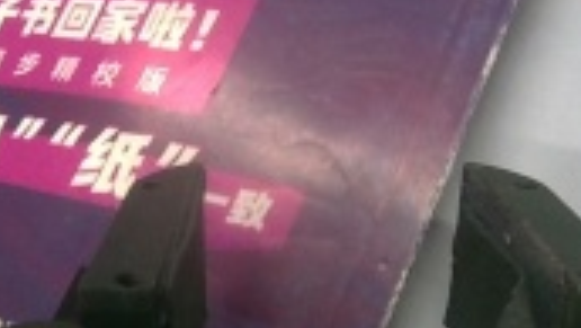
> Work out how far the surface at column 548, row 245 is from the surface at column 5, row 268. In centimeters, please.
Roughly 8.5 centimeters in a straight line.
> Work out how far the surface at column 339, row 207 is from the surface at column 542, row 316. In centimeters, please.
Roughly 4.3 centimeters in a straight line.
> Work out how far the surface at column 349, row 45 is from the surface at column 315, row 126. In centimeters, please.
Roughly 1.5 centimeters in a straight line.
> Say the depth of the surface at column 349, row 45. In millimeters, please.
That's 120 millimeters.
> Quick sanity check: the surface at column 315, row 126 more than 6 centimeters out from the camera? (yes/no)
yes
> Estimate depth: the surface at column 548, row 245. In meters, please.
Around 0.075 meters.
